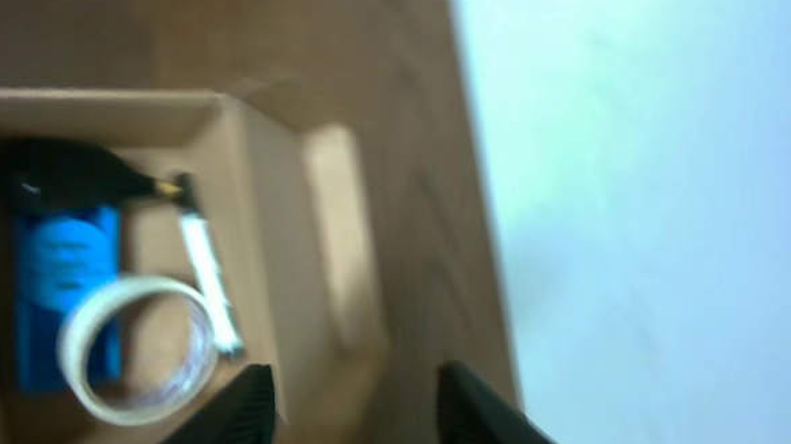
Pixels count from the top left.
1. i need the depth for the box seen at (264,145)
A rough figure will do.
~29 centimeters
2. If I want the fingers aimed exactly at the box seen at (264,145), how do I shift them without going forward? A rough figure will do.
left 6 centimeters; up 0 centimeters
